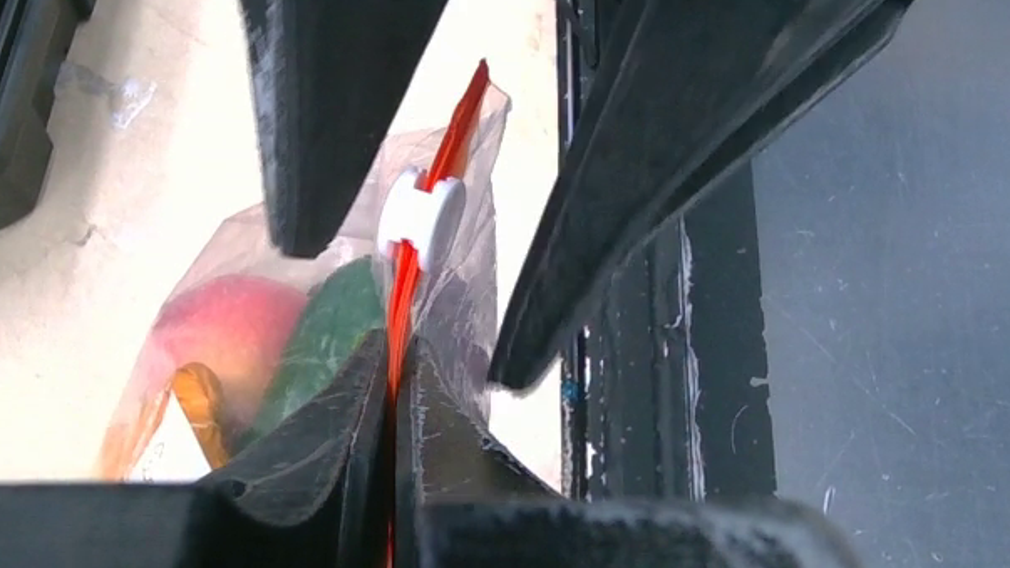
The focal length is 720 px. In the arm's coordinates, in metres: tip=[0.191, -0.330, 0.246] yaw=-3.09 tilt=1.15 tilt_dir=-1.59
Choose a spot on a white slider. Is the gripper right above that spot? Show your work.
White slider: pixel (419, 218)
Going straight down, the gripper lands at: (341, 415)
Error right in the picture ≈ -0.006 m (measured in the arm's xy plane; from this camera angle, the point appears right of the landing spot)
Error up in the picture ≈ 0.008 m
Picture right, in the arm's axes = (cos(yaw), sin(yaw)) = (cos(-3.09), sin(-3.09)) = (-0.999, -0.052)
Picture up, in the arm's axes = (-sin(yaw), cos(yaw)) = (0.052, -0.999)
Move = error right * picture right + error up * picture up = -0.006 * (-0.999, -0.052) + 0.008 * (0.052, -0.999) = (0.006, -0.008) m
New position = tip + move = (0.191, -0.330) + (0.006, -0.008) = (0.197, -0.338) m
Length of the move = sqrt(0.006^2 + (-0.008)^2) = 0.010 m
Lined up (within 0.02 m)? 0.010 < 0.02, so yes
